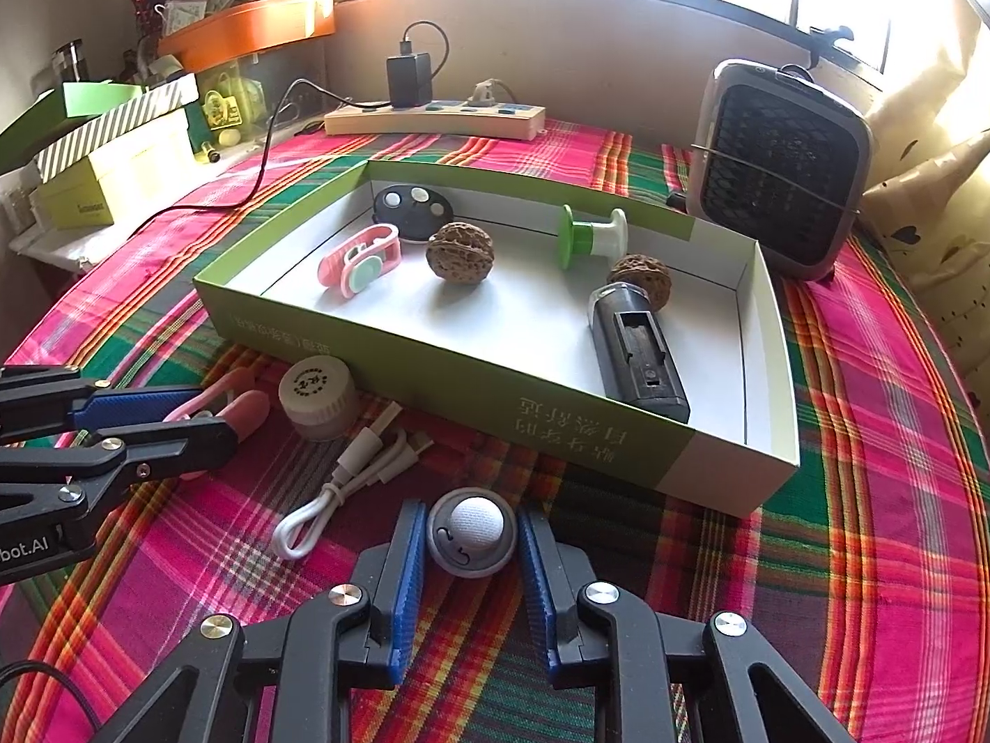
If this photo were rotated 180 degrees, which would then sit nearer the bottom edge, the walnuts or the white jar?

the walnuts

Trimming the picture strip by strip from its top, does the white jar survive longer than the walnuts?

yes

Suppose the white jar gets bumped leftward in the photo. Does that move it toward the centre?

no

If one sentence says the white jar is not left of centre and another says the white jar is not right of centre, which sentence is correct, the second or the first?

the second

